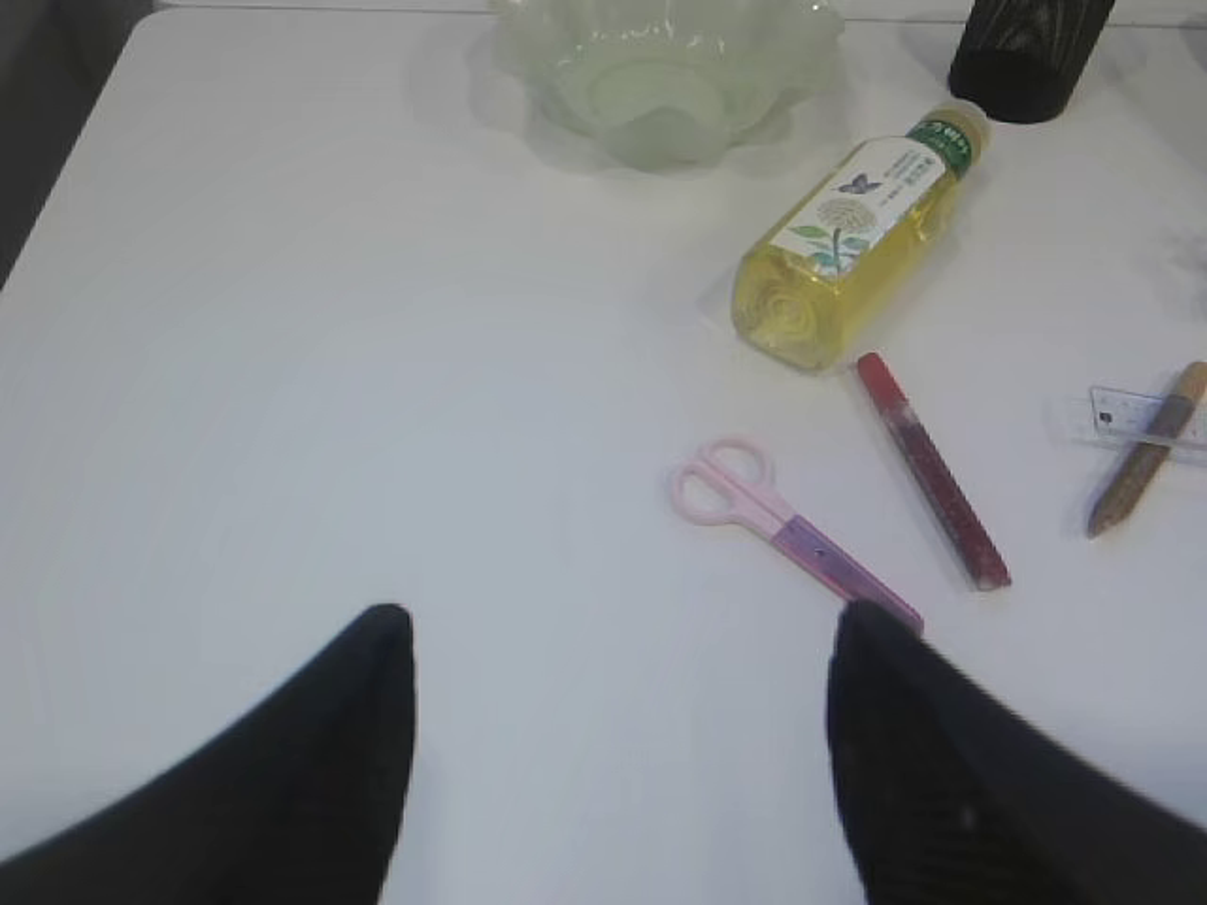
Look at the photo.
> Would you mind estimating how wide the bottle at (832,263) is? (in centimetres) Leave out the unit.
6
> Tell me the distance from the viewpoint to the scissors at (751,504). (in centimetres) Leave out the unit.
41
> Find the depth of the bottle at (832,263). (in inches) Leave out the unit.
17
